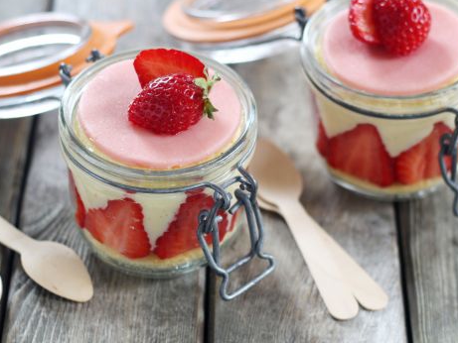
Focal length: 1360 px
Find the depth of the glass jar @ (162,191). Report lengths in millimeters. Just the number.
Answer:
588
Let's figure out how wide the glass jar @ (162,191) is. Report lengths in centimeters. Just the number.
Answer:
9
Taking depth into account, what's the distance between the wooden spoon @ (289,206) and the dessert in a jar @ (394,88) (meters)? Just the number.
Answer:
0.09
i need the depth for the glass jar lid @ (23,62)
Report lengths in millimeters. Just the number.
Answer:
716
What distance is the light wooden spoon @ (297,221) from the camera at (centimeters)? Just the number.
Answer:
66
